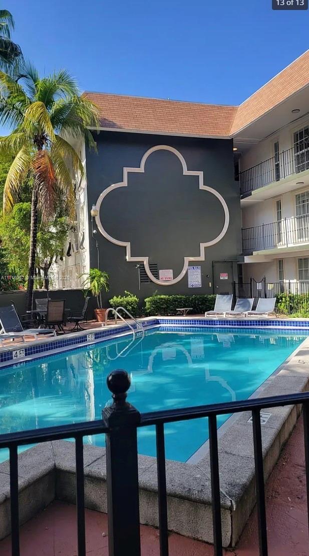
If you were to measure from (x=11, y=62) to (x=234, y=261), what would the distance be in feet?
41.9

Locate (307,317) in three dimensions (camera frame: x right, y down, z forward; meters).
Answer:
(5.68, 1.47, 14.21)

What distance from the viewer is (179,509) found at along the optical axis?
8.53ft

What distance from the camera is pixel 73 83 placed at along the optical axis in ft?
44.4

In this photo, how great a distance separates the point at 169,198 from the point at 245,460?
16242 mm

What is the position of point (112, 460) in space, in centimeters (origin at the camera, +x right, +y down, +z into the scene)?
(-14, 62, 130)

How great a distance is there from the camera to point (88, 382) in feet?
25.5

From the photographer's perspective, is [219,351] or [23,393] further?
[219,351]

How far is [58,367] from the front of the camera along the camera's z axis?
9.16m

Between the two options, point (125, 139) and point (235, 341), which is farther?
point (125, 139)

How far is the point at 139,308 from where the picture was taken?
17344 mm

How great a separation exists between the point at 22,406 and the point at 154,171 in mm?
14044

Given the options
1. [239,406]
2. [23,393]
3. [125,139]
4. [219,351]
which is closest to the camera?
[239,406]

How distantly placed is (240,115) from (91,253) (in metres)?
9.70

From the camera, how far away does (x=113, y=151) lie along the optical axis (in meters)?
17.6

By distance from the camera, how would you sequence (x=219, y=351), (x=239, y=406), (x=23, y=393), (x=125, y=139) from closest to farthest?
(x=239, y=406) → (x=23, y=393) → (x=219, y=351) → (x=125, y=139)

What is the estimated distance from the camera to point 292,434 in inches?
165

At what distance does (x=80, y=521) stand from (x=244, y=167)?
71.0ft

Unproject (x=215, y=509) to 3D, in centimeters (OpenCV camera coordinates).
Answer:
(23, 89, 146)

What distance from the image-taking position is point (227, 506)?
8.00 feet

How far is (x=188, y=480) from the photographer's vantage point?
2.75 metres

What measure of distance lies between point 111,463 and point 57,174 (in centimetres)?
1365
